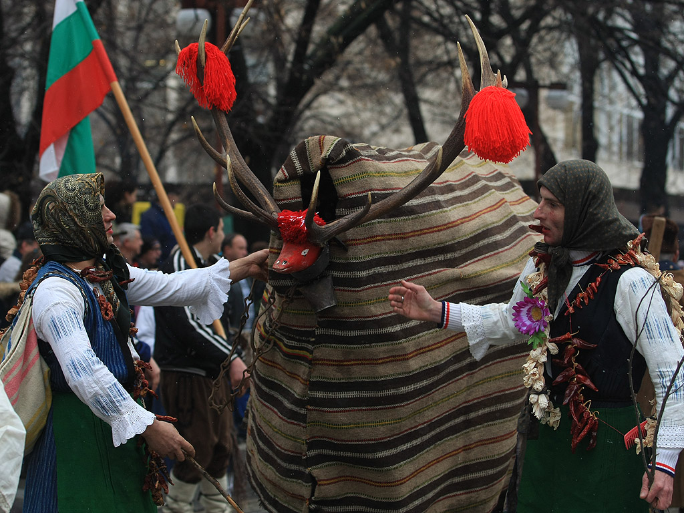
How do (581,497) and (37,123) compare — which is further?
(37,123)

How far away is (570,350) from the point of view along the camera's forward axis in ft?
9.75

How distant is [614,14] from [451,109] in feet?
12.8

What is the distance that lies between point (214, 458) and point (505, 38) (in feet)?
29.8

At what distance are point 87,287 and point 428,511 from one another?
6.34 ft

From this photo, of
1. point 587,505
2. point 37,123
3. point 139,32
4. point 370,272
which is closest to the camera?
point 587,505

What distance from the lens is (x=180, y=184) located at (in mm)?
15766

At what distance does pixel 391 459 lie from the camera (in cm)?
348

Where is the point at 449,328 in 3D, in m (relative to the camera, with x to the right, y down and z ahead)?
(0.48, 0.32, 3.32)

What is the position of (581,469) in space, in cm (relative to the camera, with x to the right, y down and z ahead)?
(95, 85, 298)

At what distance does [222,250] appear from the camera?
21.4ft

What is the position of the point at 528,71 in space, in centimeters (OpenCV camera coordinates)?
(273, -271, 1095)

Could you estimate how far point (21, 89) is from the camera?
10.5m

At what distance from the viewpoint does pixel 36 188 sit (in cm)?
1176

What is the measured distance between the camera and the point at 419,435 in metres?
3.57

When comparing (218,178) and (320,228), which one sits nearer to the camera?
(320,228)

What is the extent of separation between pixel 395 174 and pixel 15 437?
2041 mm

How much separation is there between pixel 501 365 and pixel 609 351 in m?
1.05

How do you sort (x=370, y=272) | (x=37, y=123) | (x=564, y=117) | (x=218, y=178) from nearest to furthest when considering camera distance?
(x=370, y=272) < (x=218, y=178) < (x=37, y=123) < (x=564, y=117)

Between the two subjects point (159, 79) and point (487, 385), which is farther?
point (159, 79)

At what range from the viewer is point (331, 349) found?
3.47 meters

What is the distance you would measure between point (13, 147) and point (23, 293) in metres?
7.42

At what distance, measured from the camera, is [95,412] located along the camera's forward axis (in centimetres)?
289
